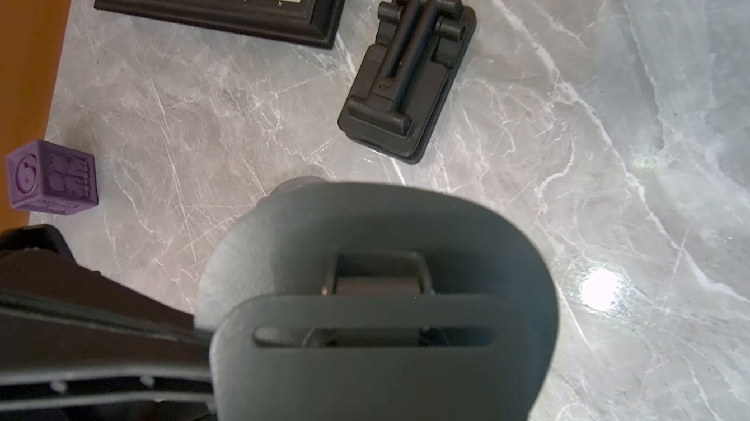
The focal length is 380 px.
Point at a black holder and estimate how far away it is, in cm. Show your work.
Pixel: (404, 79)
Edge pixels: (366, 52), (450, 87)
Size in pixels = sqrt((450 - 366)^2 + (87 - 52)^2) = 91 px
Real size: about 7.1 cm
Depth = focal length * real size / size in pixels = 380 * 7.1 / 91 = 29.6 cm
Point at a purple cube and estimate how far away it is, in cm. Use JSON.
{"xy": [50, 171], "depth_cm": 38.5}
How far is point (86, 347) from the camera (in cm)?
7.6
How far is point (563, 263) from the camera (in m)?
0.263
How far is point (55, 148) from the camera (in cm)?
39.1
